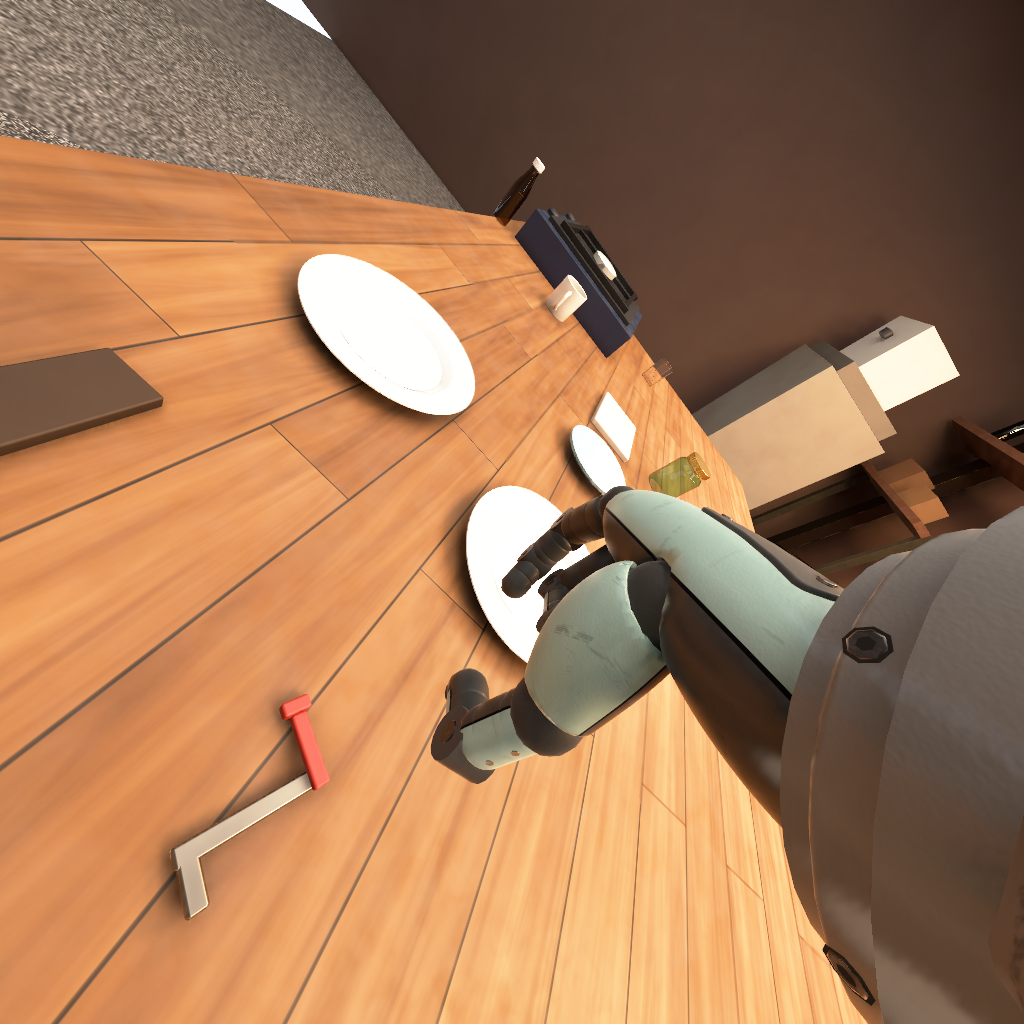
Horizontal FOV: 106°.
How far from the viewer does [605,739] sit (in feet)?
1.576

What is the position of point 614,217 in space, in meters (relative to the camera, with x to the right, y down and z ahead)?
(0.812, -2.333, 3.028)

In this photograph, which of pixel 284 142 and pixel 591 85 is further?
pixel 591 85

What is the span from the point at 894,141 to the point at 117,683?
4.145 meters

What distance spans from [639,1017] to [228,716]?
0.457 metres

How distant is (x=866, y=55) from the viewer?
2241 millimetres

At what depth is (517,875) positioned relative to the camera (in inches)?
13.06

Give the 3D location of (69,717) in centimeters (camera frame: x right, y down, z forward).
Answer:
(-24.0, 11.1, 20.7)

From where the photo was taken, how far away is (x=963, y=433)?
290.7 centimetres

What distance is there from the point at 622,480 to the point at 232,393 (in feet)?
2.252

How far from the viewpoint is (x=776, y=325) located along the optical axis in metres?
3.051

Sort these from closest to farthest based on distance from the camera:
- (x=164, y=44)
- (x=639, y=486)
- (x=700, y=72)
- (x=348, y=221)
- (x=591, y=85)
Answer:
(x=348, y=221) < (x=639, y=486) < (x=164, y=44) < (x=700, y=72) < (x=591, y=85)

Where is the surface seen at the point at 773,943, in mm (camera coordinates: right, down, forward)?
(360, 594, 526)

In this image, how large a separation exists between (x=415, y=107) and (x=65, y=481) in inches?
170.26

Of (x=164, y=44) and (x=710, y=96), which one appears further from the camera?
(x=710, y=96)

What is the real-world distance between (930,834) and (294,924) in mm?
342

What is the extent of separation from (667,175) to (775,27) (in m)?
0.806

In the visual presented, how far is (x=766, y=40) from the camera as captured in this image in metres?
2.331

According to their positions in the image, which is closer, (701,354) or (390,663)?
(390,663)

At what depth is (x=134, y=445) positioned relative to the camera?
282 millimetres

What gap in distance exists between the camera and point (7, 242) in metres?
0.284

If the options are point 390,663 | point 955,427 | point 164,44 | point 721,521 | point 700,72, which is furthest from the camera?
point 955,427

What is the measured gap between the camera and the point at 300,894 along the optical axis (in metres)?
0.237
